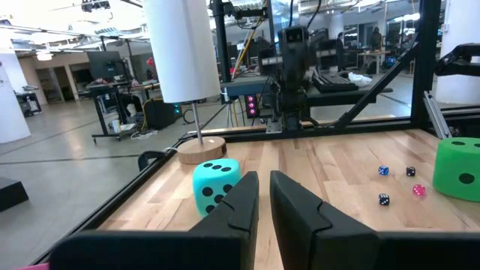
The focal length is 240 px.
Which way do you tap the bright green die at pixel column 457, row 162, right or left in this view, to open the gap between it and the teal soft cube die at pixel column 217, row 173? right
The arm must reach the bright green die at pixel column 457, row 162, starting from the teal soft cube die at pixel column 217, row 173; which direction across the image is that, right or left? right
